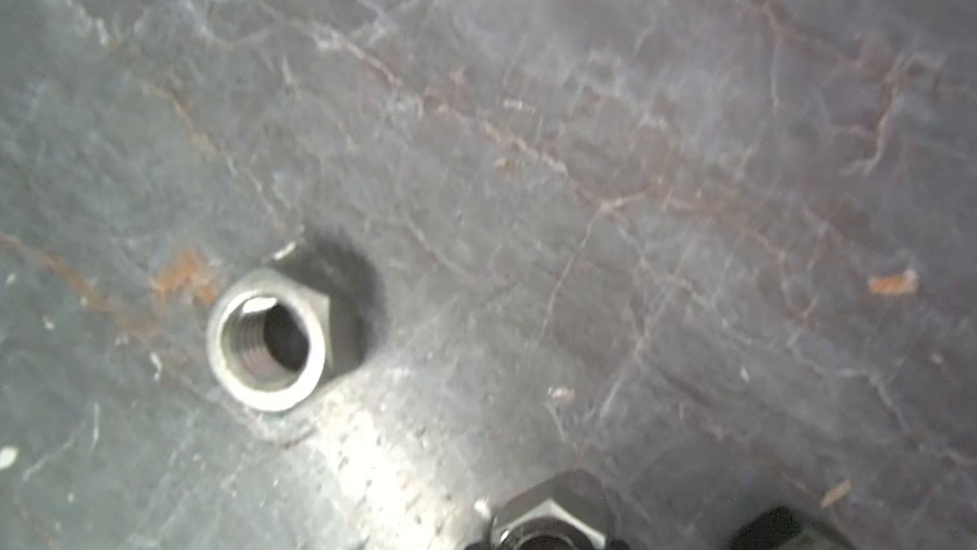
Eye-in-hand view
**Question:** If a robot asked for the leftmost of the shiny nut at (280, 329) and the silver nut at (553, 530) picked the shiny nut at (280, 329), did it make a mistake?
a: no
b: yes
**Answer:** a

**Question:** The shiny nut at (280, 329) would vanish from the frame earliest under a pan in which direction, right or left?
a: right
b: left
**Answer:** a

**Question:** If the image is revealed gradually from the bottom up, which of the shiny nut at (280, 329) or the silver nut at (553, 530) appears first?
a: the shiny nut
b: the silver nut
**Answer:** b

